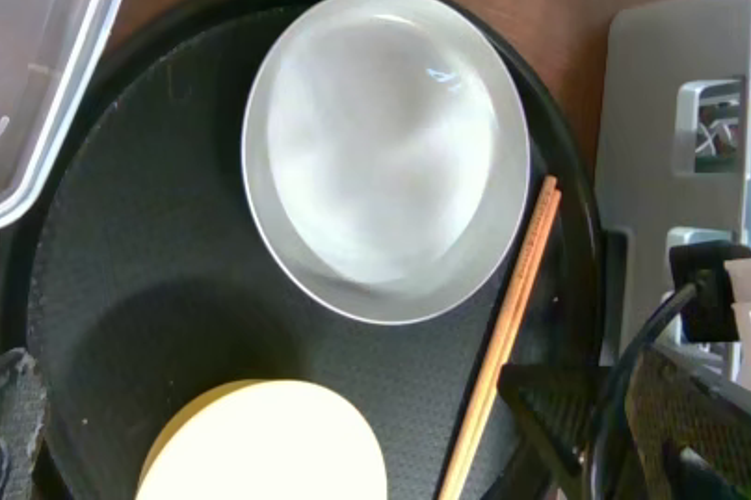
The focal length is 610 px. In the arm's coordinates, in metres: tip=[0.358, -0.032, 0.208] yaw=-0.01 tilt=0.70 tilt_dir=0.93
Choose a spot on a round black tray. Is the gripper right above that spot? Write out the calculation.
Round black tray: at (188, 62)
Where the gripper would land: (138, 272)
Offset right in the image ≈ 0.020 m
Offset up in the image ≈ 0.105 m
Image right, in the arm's axes = (cos(yaw), sin(yaw)) = (cos(-0.01), sin(-0.01)) = (1.000, -0.010)
Image up, in the arm's axes = (-sin(yaw), cos(yaw)) = (0.010, 1.000)
Move = offset right × image right + offset up × image up = 0.020 × (1.000, -0.010) + 0.105 × (0.010, 1.000) = (0.021, 0.105) m
New position = tip + move = (0.358, -0.032) + (0.021, 0.105) = (0.379, 0.073) m
Length of the move = √(0.021² + 0.105²) = 0.107 m
Lined up (within 0.02 m)? 0.107 ≥ 0.02, so no
